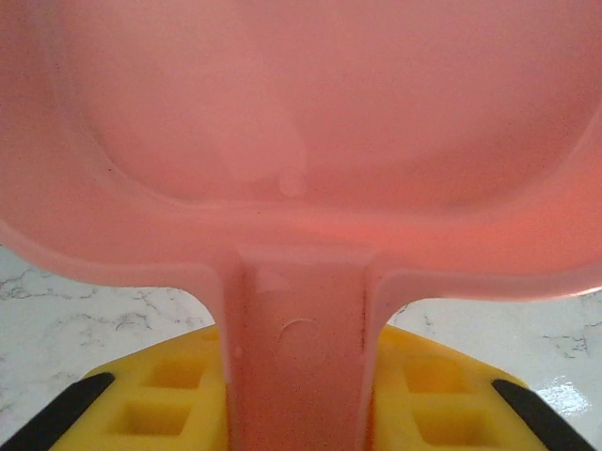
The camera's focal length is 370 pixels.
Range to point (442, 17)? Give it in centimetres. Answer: The z-distance from the camera to point (442, 17) is 8 centimetres.
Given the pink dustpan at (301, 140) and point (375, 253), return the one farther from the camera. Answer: Comparing how far the pink dustpan at (301, 140) and point (375, 253) are from the camera, the farther is the pink dustpan at (301, 140).
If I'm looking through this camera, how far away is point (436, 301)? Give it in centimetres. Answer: Point (436, 301) sits 25 centimetres from the camera.
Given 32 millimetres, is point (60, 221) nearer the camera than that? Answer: No.
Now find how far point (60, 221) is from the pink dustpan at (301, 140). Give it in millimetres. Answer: The segment joining the pink dustpan at (301, 140) and point (60, 221) has a length of 53 millimetres.
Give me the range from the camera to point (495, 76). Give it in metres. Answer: The distance from the camera to point (495, 76) is 0.08 metres.
